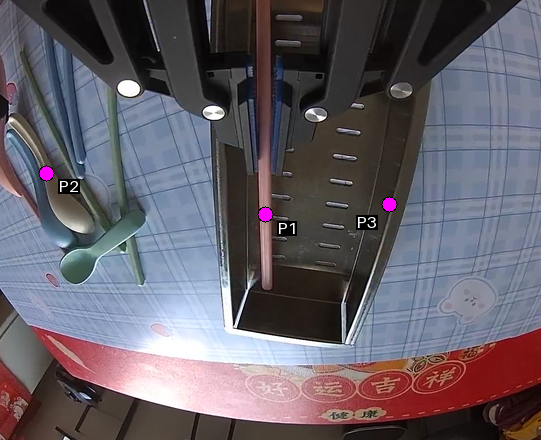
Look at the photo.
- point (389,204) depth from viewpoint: 13.0cm
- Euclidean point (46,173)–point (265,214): 20.8cm
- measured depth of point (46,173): 18.8cm
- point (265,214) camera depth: 14.9cm
